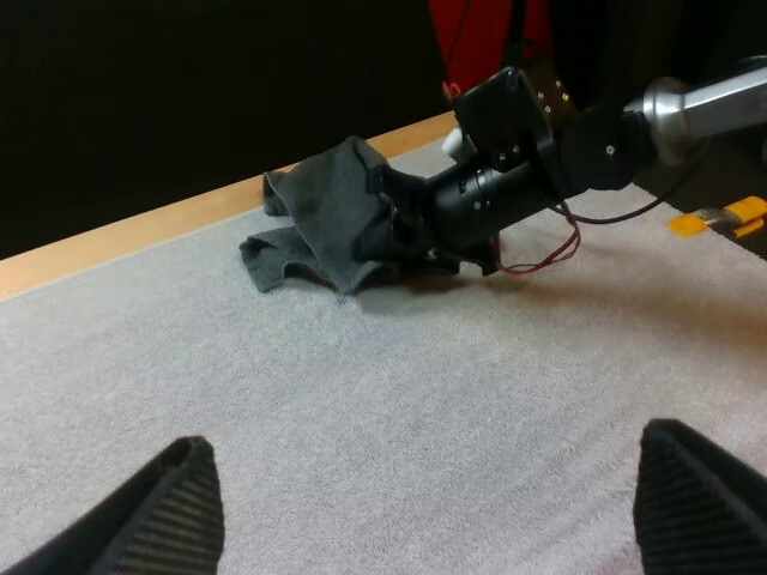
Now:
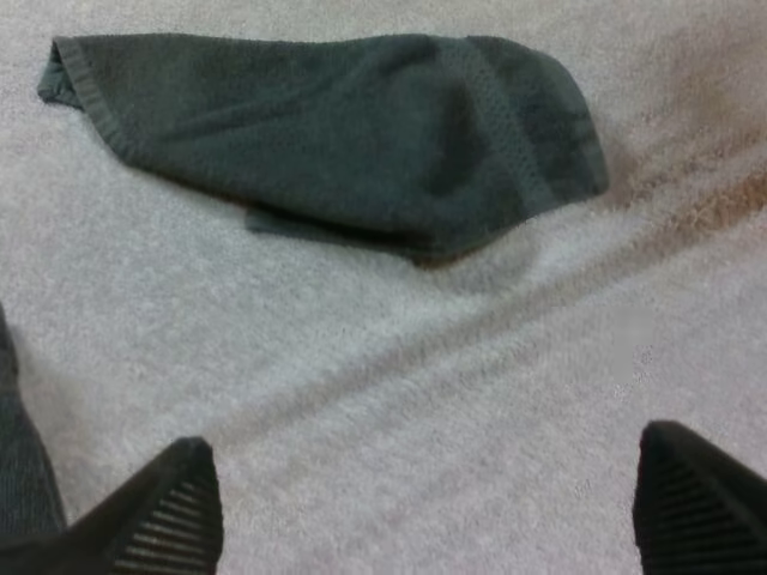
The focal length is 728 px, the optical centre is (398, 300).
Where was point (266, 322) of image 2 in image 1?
out of view
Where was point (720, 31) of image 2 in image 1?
[659, 338]
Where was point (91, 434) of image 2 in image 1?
out of view
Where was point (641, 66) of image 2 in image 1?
[596, 379]
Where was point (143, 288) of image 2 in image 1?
out of view
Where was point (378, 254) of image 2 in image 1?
out of view
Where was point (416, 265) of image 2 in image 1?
out of view
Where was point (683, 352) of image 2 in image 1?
out of view
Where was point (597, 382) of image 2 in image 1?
out of view
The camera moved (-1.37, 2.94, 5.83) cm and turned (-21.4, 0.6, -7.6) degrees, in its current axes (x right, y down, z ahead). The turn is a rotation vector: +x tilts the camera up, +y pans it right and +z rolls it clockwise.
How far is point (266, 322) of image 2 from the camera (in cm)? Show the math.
In image 1: out of view, so can't triangulate
Depth ~ 39.5 cm
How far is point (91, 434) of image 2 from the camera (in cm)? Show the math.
In image 1: out of view, so can't triangulate
Depth ~ 35.7 cm
